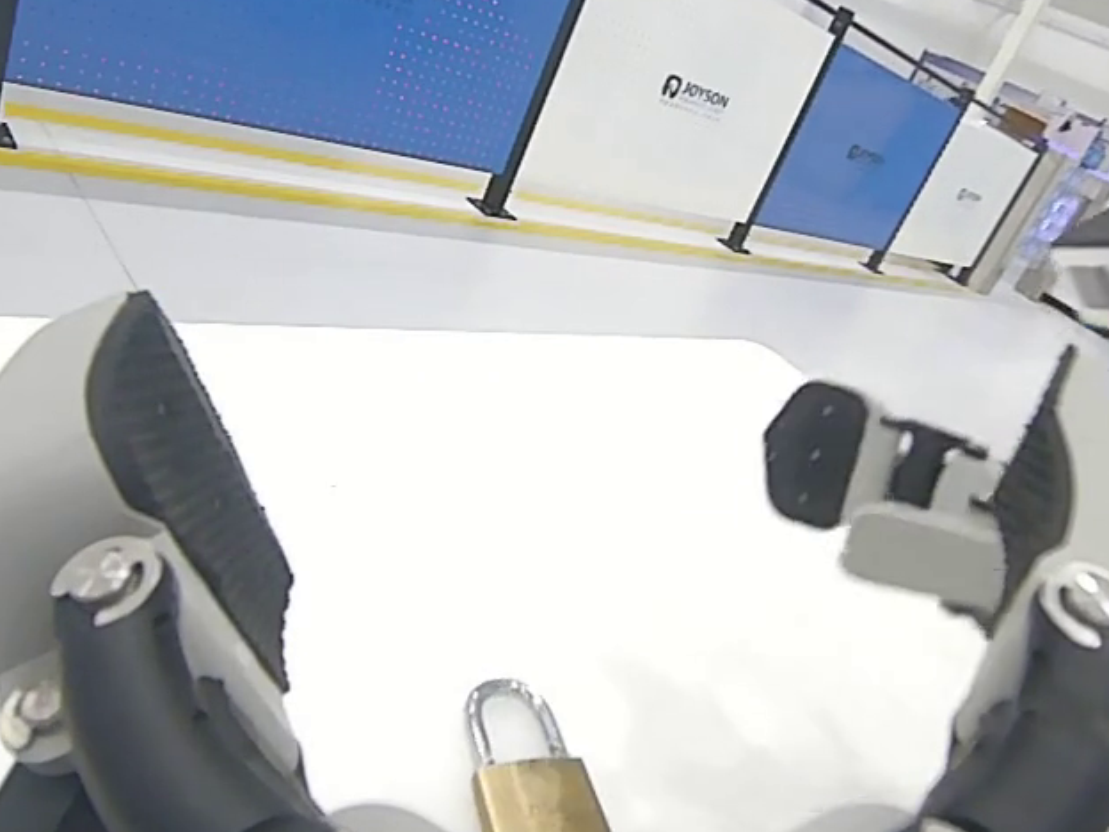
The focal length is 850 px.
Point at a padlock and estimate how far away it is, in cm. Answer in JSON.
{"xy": [535, 783], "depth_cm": 30.5}
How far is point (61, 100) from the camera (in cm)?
193.9
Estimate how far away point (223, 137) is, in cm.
222.8
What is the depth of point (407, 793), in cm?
29.9
